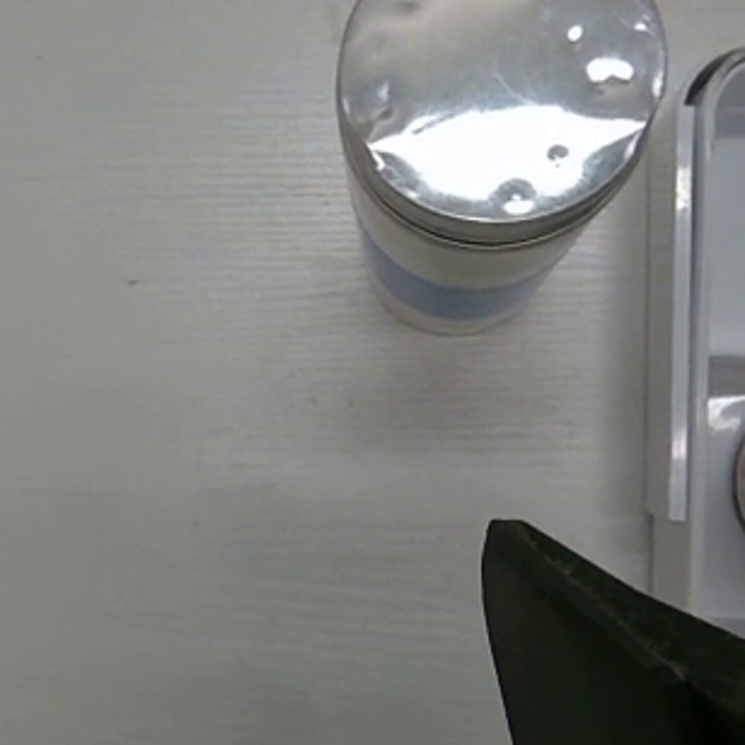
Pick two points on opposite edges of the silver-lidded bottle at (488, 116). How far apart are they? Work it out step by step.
True span ≈ 5.7 cm
Endpoints: (355, 6), (599, 209)
Span in the image = √((599 - 355)² + (209 - 6)²) = 317 px
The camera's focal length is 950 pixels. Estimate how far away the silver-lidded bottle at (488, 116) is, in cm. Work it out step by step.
Distance = focal length × true span / span in the image = 950 × 5.7 / 317 = 17.1 cm
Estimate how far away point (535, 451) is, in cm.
30.6
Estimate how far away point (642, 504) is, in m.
0.300
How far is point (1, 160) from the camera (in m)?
0.337
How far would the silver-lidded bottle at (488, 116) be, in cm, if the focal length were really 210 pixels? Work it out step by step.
Distance = focal length × true span / span in the image = 210 × 5.7 / 317 = 3.8 cm
